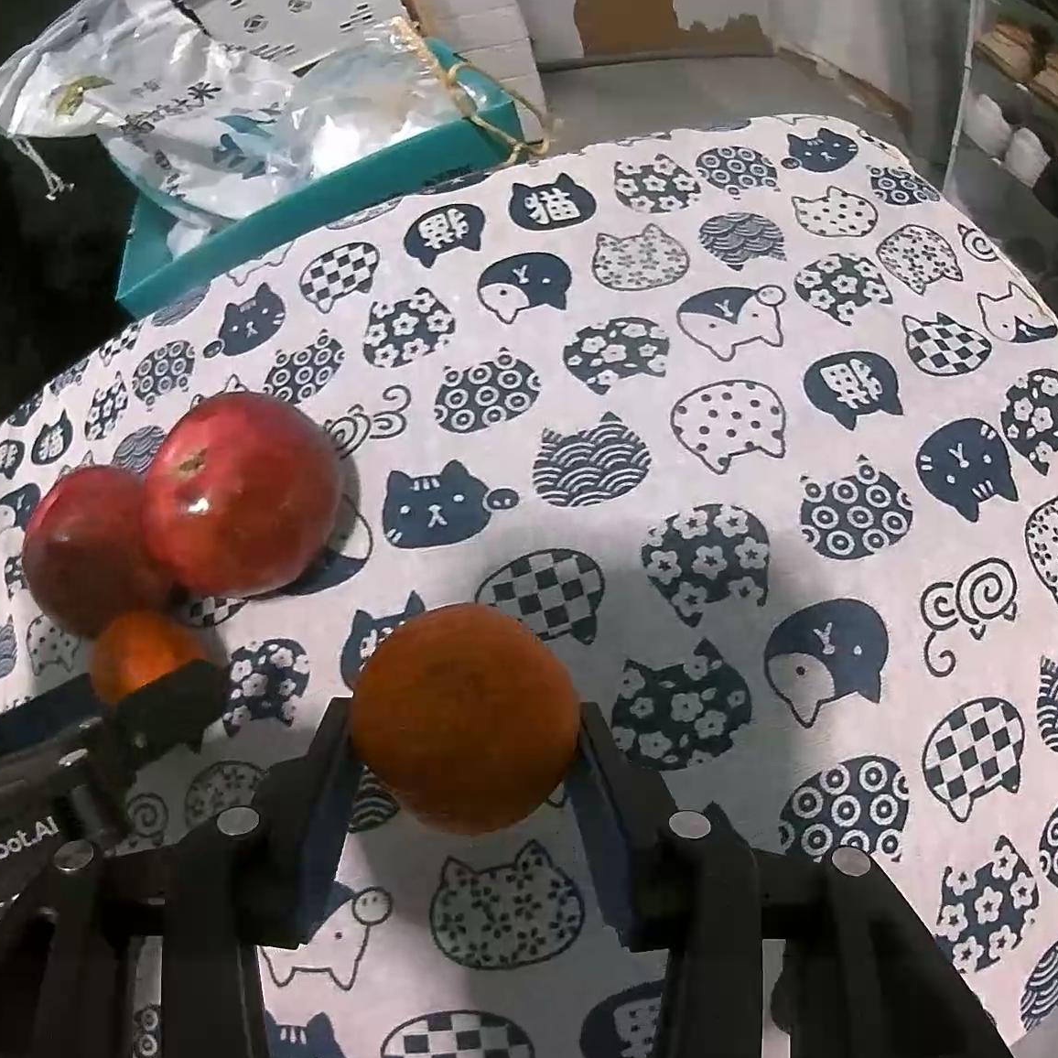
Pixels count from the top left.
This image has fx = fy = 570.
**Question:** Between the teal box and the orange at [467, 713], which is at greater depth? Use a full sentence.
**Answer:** From the camera's viewpoint, the farther of the teal box and the orange at [467, 713] is the teal box.

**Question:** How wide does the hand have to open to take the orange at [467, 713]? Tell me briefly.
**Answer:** The breadth of the orange at [467, 713] is about 3.9 cm.

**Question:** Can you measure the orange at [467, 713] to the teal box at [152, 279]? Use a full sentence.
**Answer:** The 3D distance between the orange at [467, 713] and the teal box at [152, 279] comes to 43.6 cm.

